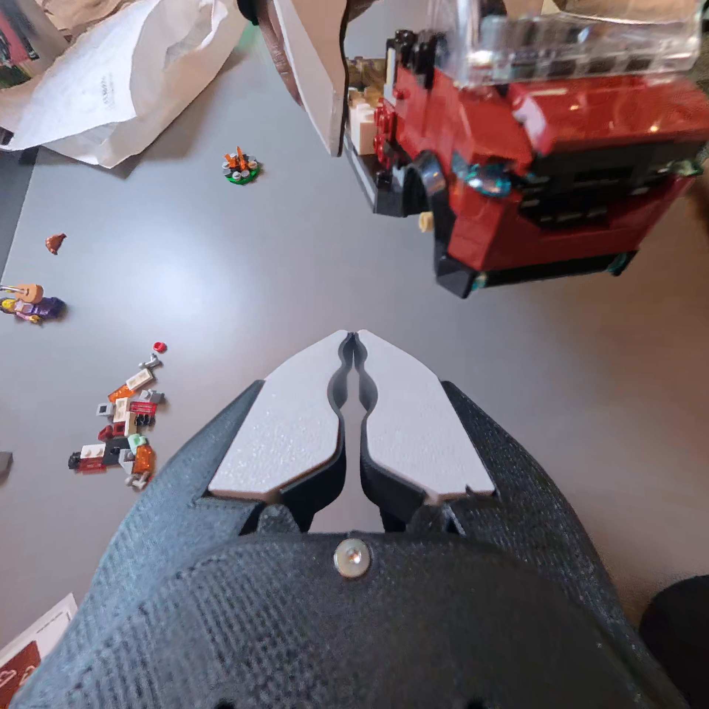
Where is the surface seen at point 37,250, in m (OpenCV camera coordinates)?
(-0.286, -0.093, 0.268)

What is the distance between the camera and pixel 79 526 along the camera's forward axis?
0.615 ft

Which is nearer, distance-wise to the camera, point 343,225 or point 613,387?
point 613,387

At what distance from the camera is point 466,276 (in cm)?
6.9

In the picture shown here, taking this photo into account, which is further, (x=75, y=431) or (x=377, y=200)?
(x=75, y=431)

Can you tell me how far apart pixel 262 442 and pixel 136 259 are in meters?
0.27

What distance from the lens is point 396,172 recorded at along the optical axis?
0.09 meters

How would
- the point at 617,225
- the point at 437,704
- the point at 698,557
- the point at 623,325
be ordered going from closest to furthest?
the point at 437,704
the point at 617,225
the point at 698,557
the point at 623,325

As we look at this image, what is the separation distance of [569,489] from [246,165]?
34.7cm

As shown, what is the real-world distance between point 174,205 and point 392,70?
263 millimetres

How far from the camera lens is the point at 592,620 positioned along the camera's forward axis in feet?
0.15

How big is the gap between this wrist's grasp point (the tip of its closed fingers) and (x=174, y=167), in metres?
0.28

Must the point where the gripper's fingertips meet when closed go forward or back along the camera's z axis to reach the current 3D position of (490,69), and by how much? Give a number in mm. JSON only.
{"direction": "back", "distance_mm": 92}

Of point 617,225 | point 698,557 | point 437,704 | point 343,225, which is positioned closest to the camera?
point 437,704

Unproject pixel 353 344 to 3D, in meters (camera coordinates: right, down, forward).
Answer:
(0.000, -0.004, 0.122)

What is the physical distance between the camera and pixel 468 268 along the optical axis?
0.222 ft

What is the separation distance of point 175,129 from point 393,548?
16.43 inches

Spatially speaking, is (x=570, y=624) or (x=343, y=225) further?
(x=343, y=225)

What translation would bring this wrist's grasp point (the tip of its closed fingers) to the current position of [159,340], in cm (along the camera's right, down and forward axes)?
(-14.8, -0.2, 8.3)

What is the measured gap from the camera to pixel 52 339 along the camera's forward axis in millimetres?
236

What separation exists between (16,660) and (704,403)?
424mm

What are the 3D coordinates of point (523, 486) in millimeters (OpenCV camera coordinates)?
(37, 29, 66)

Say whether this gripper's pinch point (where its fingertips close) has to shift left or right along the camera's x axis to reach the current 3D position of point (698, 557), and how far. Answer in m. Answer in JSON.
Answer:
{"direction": "right", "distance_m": 0.180}

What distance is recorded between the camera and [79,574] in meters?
0.18

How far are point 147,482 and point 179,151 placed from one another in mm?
306

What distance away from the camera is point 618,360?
19.2 centimetres

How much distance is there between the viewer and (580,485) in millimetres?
171
